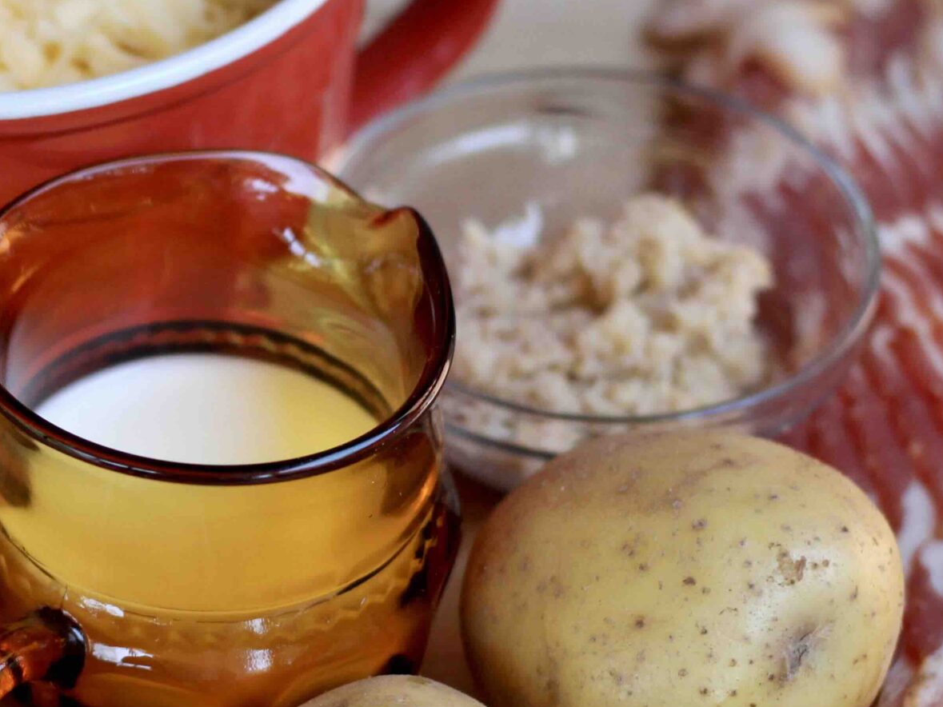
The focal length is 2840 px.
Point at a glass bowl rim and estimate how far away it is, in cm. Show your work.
Pixel: (653, 88)
Endpoints: (378, 117), (865, 329)
Size in pixels = √((865 - 378)² + (329 - 117)²) = 531 px
True size ≈ 9.3 cm
Depth = focal length × true size / size in pixels = 2840 × 9.3 / 531 = 49.7 cm
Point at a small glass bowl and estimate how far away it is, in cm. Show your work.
Pixel: (601, 169)
Endpoints: (348, 145), (872, 297)
Size in pixels = √((872 - 348)² + (297 - 145)²) = 546 px
True size ≈ 10.0 cm
Depth = focal length × true size / size in pixels = 2840 × 10.0 / 546 = 52.0 cm
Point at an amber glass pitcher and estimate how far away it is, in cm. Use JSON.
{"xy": [165, 541], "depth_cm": 38.3}
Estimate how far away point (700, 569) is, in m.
0.391
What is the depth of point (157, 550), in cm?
38.4
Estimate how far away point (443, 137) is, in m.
0.533
